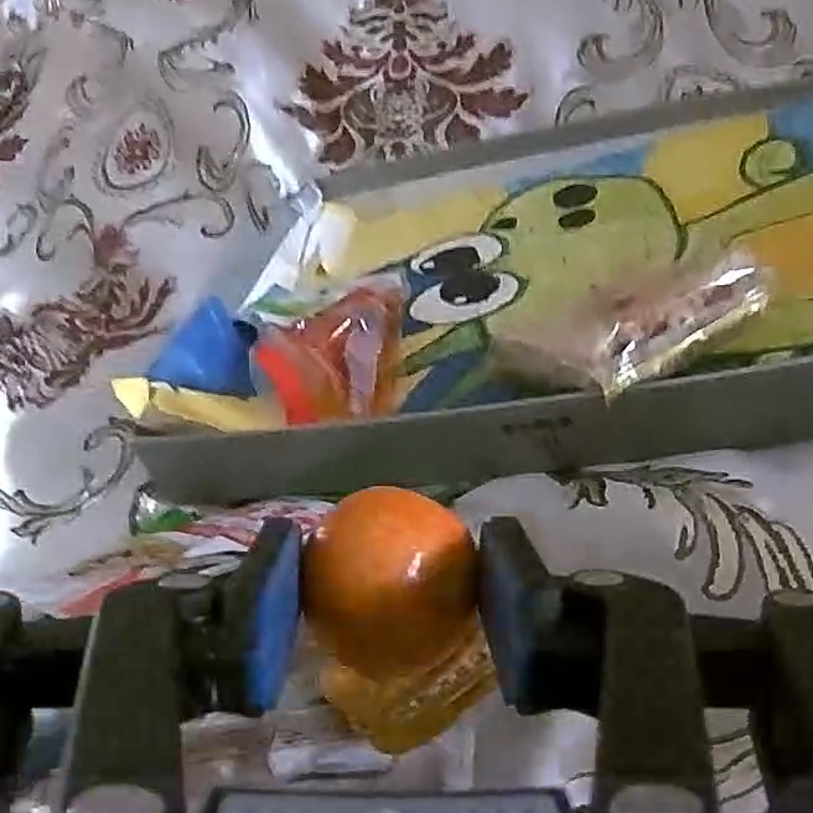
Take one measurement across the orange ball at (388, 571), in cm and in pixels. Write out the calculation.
Physical size: about 2.8 cm
Opposite edges: (388, 487), (388, 676)
Apparent size = 676 - 487 = 189 px
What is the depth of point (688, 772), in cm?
5.8
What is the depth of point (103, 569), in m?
0.284
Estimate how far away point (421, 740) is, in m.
0.213
